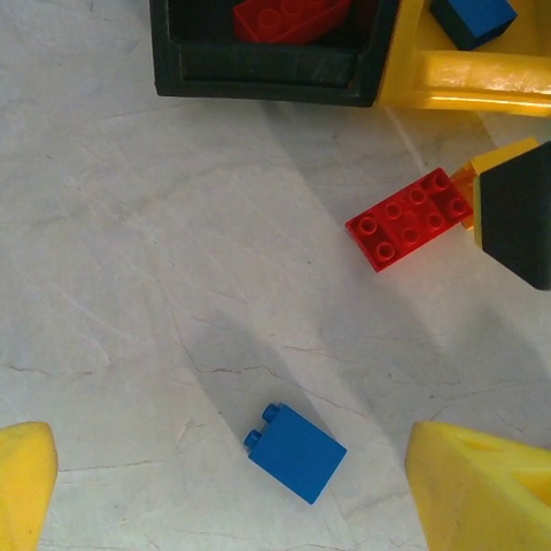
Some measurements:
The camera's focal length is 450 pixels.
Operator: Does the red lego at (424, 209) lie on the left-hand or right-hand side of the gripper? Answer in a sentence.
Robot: It's right for the red lego at (424, 209).
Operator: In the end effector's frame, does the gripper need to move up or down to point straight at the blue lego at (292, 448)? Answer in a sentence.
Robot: To aim directly at the blue lego at (292, 448), the end effector must shift, in its own frame, down.
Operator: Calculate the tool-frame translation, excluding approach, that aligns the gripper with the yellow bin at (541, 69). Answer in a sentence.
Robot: You'd move 162 mm to the right and 68 mm up.
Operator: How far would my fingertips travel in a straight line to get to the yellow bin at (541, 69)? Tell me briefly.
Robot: 255 mm in a straight line.
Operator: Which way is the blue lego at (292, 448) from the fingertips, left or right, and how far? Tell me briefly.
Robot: Probably 31 mm to the right.
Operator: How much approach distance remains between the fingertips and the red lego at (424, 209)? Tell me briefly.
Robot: About 164 mm along the axis.
